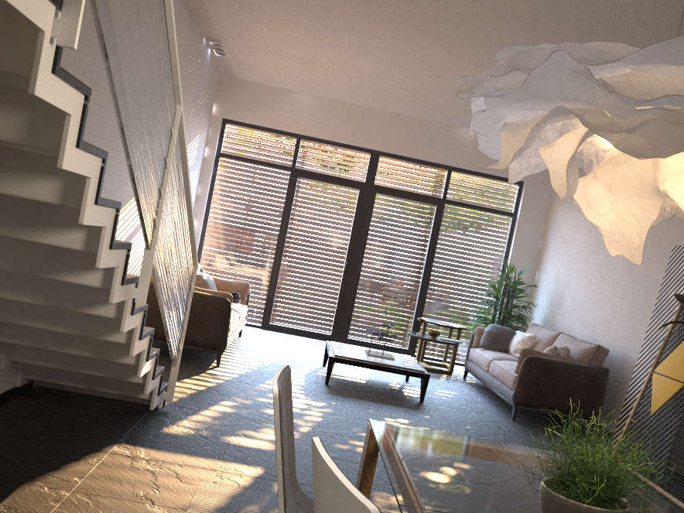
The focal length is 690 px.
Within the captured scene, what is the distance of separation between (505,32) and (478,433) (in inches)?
136

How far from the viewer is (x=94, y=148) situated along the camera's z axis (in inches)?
95.3

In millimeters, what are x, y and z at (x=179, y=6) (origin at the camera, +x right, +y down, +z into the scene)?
(-1612, -2473, 6941)

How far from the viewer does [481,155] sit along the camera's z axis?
33.3 feet

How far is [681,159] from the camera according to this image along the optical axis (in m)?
1.76

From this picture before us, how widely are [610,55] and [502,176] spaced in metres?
8.98

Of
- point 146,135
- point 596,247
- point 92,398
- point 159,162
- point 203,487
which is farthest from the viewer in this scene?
point 596,247

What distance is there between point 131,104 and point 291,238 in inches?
299

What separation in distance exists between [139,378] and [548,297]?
6.67 meters

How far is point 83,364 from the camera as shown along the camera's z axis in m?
4.28

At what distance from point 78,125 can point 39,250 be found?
1.06 meters

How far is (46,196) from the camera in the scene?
2527mm

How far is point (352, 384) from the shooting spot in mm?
7147

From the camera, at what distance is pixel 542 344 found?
26.7ft

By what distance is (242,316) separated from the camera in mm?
8126

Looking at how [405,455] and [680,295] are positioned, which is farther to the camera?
[680,295]

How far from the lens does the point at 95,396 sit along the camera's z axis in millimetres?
4841

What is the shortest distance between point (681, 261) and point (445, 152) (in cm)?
446

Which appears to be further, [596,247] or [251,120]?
[251,120]

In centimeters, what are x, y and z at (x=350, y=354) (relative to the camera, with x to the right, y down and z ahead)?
(9, 102, 709)

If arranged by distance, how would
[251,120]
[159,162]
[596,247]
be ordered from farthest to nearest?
[251,120]
[596,247]
[159,162]

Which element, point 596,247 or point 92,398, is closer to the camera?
point 92,398

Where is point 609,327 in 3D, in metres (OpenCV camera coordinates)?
(2.96, 0.79, 7.49)
